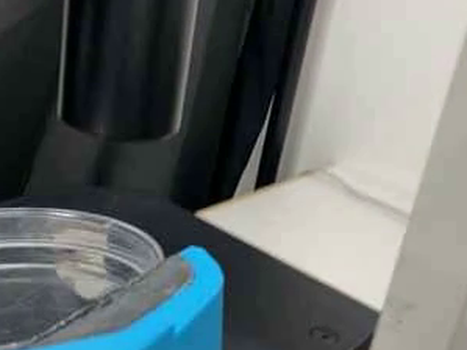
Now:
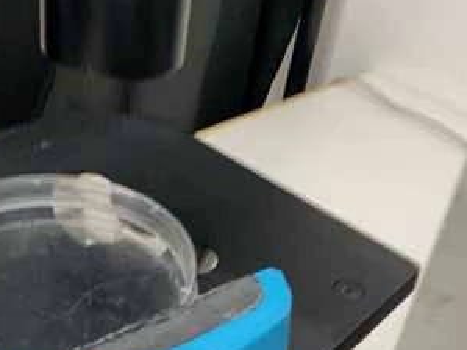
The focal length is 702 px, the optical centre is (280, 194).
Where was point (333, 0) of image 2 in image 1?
[299, 98]
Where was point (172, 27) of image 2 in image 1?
[170, 97]
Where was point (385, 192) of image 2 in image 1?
[353, 273]
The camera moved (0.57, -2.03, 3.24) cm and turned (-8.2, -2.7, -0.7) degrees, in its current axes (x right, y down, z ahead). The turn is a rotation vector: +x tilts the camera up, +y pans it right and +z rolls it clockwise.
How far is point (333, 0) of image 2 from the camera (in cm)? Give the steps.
Same point in image 1: (299, 98)
Lens distortion: small
Without the rotation = (299, 98) rotated by (8.2, 2.7, 0.7) degrees = (335, -7)
Parallax in y = -7 - 0 = -7 px, too small to triangulate
Estimated depth ≈ 99.5 cm
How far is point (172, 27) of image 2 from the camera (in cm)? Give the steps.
Same point in image 1: (170, 97)
Lens distortion: small
Without the rotation = (170, 97) rotated by (8.2, 2.7, 0.7) degrees = (203, -8)
Parallax in y = -8 - 27 = -35 px
Pixels from centre = -8 - 194 = -202 px
Depth = (focal length × move down - pixels from centre × move ahead) / parallax = (702 × (-2.03) - (-202) × 3.24) / (-35) = (-1425.06 - (-654.48)) / (-35) = -770.58 / (-35) = 22.0 cm
